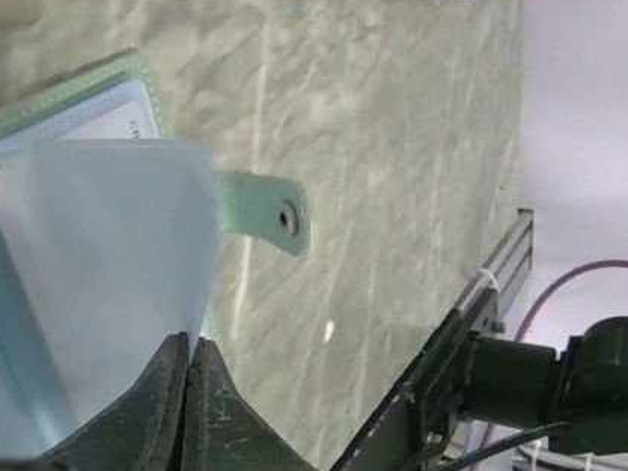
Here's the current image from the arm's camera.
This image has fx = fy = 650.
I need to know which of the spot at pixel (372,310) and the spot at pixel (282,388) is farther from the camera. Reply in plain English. When the spot at pixel (372,310) and the spot at pixel (282,388) are compared by camera distance, the farther is the spot at pixel (372,310).
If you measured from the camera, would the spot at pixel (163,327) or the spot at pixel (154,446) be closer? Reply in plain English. Looking at the spot at pixel (163,327) and the spot at pixel (154,446), what sits nearer the lens is the spot at pixel (154,446).
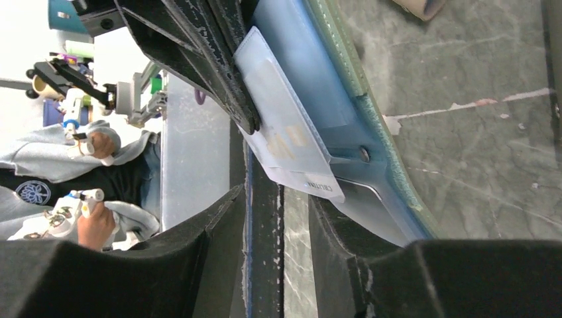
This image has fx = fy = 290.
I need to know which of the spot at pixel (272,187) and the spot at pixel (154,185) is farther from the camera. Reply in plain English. When the spot at pixel (272,187) and the spot at pixel (154,185) are compared by camera distance, the farther is the spot at pixel (154,185).
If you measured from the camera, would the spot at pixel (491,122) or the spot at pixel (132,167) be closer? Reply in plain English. Looking at the spot at pixel (491,122) and the spot at pixel (132,167), what sits nearer the lens is the spot at pixel (491,122).
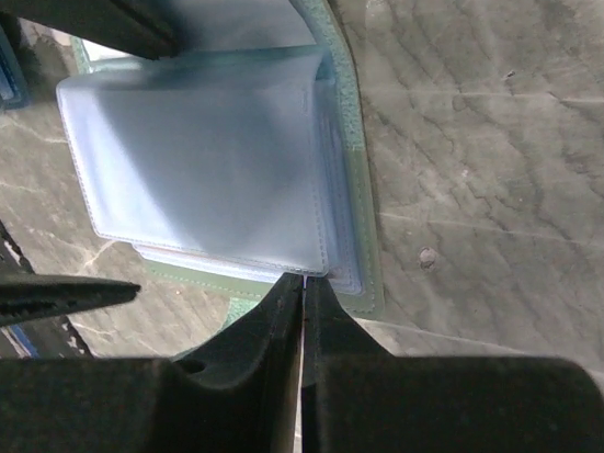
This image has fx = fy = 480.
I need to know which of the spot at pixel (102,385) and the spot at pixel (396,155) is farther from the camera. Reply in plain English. When the spot at pixel (102,385) and the spot at pixel (396,155) are compared by camera distance, the farther is the spot at pixel (396,155).
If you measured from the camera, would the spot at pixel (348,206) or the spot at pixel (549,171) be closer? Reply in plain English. Looking at the spot at pixel (348,206) and the spot at pixel (549,171), what sits nearer the lens is the spot at pixel (549,171).
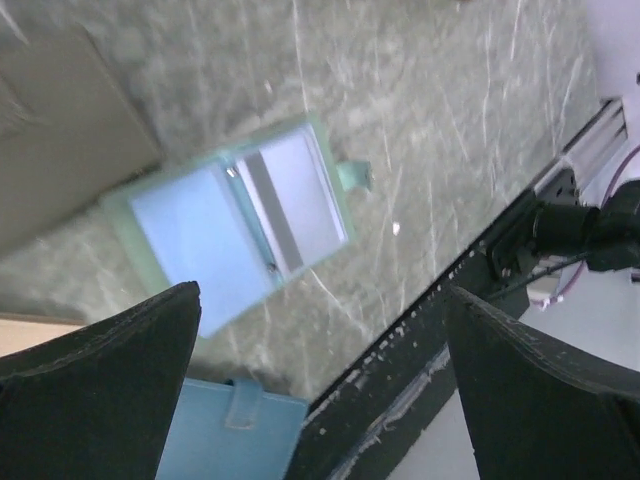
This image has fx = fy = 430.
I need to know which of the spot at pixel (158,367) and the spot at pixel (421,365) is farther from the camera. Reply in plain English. When the spot at pixel (158,367) and the spot at pixel (421,365) are compared by camera distance, the farther is the spot at pixel (421,365).
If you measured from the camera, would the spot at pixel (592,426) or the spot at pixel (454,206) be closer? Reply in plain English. Looking at the spot at pixel (592,426) and the spot at pixel (454,206), what sits nearer the lens is the spot at pixel (592,426).
